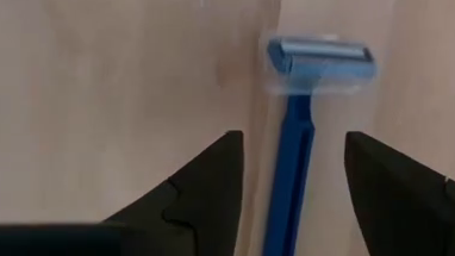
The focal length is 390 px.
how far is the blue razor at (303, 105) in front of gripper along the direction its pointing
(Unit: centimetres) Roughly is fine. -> 4 cm
